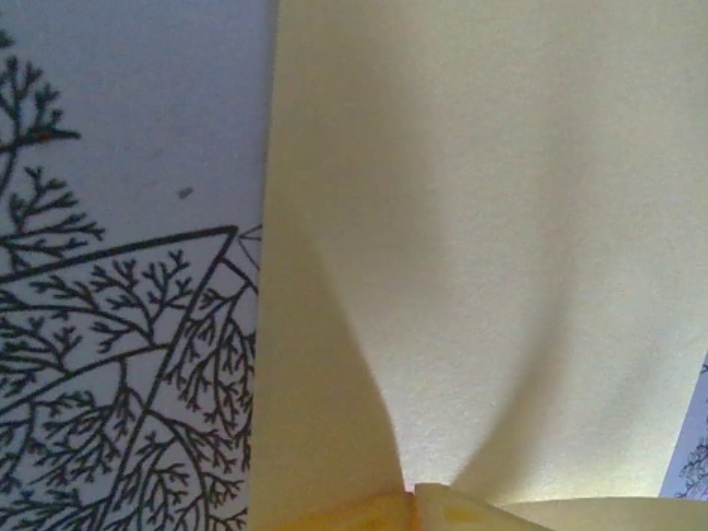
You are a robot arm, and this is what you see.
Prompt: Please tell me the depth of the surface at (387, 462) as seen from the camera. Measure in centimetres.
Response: 8.6 centimetres, roughly.

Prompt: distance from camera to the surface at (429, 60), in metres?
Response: Estimated at 0.073 metres.

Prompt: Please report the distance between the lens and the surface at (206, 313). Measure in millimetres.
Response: Roughly 67 millimetres from the viewpoint.

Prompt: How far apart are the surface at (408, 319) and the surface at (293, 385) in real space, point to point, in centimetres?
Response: Looks like 1.8 centimetres.

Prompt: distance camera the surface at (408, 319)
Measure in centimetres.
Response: About 8.1 centimetres from the camera.

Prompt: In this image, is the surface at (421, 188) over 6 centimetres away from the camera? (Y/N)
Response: Y

